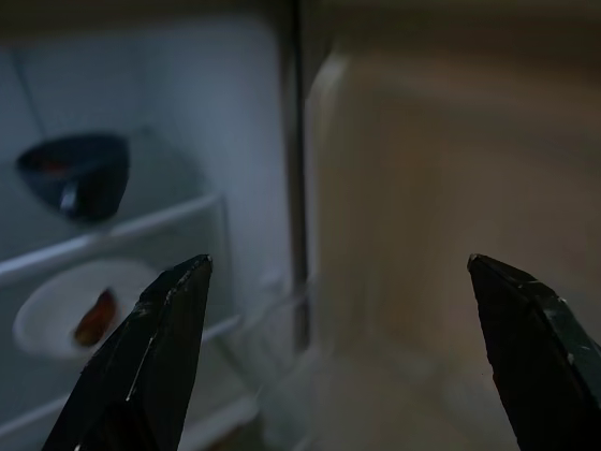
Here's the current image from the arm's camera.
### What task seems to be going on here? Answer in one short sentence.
The gripper seems to be reaching toward an open fridge, perhaps to move food or dishes or to handle the door.

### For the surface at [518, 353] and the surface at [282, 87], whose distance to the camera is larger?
the surface at [282, 87]

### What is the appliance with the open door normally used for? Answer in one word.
Cooling

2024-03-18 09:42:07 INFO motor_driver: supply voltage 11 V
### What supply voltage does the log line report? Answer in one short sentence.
The log line reports a supply voltage of 11 V.

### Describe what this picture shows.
A dim, blurry view past two dark gripper fingers shows an open fridge with a dark bowl on an upper shelf and a white dish holding a reddish-brown item below it.

